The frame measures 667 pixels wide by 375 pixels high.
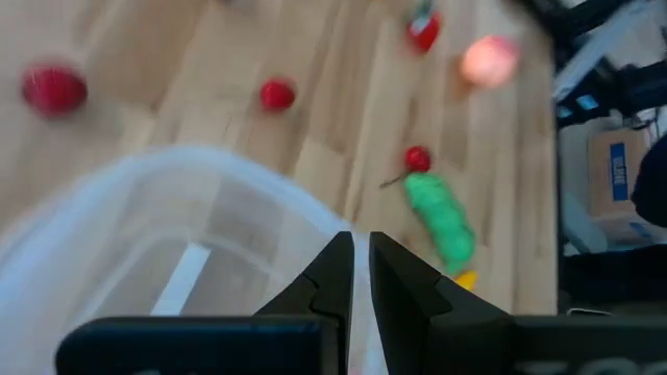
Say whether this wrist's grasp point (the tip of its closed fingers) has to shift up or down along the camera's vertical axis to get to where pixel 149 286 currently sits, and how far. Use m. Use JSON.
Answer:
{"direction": "down", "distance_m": 0.027}

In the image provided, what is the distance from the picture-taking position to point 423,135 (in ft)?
0.980

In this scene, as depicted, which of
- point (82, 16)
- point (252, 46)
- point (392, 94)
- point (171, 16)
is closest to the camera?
point (82, 16)

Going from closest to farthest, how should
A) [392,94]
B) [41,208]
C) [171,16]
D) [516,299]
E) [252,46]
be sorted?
[41,208] < [171,16] < [252,46] < [392,94] < [516,299]

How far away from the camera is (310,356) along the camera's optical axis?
1.41 inches

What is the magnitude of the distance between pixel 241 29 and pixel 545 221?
1.269 feet

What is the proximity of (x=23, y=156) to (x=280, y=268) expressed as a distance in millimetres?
131

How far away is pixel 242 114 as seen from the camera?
0.665ft

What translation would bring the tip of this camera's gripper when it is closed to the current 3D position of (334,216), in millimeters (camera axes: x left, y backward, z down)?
(12, -118, -2)

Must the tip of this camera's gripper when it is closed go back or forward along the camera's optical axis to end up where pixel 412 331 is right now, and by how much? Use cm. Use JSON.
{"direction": "back", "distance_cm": 4.2}

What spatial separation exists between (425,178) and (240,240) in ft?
0.496

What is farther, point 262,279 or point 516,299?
point 516,299

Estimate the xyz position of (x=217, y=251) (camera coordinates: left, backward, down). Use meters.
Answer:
(0.064, -0.181, 0.032)

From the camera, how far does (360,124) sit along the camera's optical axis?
25.7 centimetres

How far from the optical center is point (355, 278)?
0.228 meters

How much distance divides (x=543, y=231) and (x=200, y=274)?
15.00 inches

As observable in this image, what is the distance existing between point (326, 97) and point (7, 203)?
0.596ft

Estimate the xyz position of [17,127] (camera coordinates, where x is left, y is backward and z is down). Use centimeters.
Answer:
(13.7, -14.4, -2.7)

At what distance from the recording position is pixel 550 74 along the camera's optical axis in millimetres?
489

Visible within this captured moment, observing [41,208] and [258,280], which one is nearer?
[41,208]

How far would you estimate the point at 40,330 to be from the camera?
136 millimetres

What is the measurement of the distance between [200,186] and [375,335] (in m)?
0.151

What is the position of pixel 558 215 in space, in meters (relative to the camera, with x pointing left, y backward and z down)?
(-0.278, -0.419, 0.030)

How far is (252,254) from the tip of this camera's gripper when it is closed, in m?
0.102

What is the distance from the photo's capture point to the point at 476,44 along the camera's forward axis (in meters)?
0.335

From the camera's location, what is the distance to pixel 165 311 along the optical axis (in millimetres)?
159

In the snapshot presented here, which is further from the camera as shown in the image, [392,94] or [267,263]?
[392,94]
